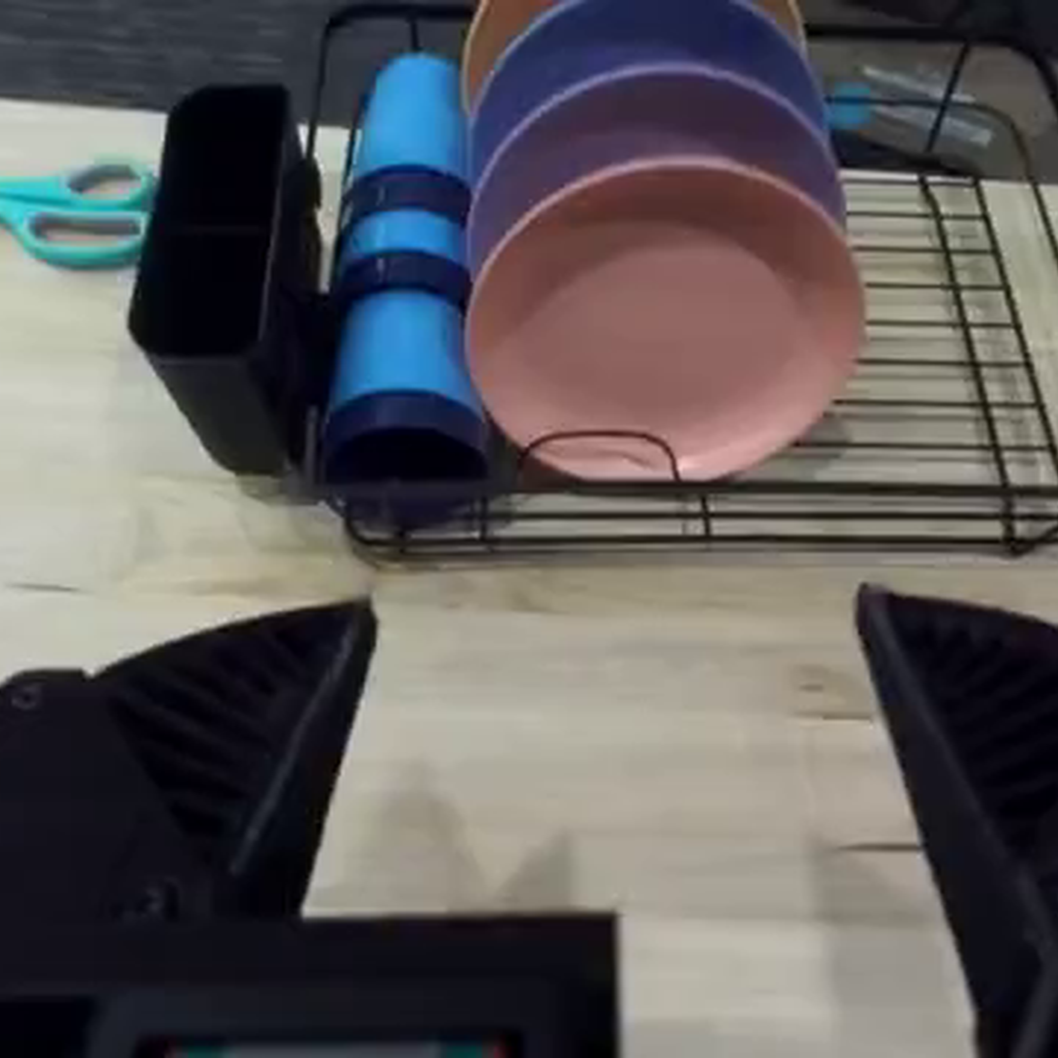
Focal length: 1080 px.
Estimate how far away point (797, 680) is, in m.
0.512
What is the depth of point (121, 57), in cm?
192.6
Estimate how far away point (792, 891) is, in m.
0.465
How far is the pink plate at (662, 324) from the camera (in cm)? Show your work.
Real size ≈ 17.2 cm
Edge pixels: (468, 317), (862, 317)
Size in the image = 862 - 468 = 394 px
Distance from the camera = focal length * real size / size in the image = 1080 * 17.2 / 394 = 47.1 cm
